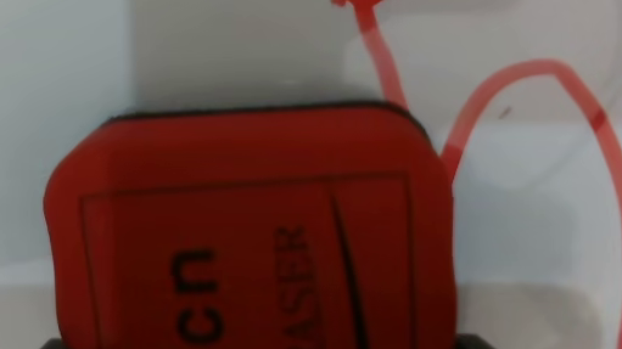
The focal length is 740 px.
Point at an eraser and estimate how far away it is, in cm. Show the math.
Location: (246, 288)
Edge pixels: (56, 285), (455, 285)
Apparent size = 455 − 56 = 399 px
Actual size ≈ 5.4 cm
Distance from the camera = focal length × actual size / apparent size = 740 × 5.4 / 399 = 10.0 cm
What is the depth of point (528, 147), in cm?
11.4
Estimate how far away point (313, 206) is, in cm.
9.8
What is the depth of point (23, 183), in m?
0.12
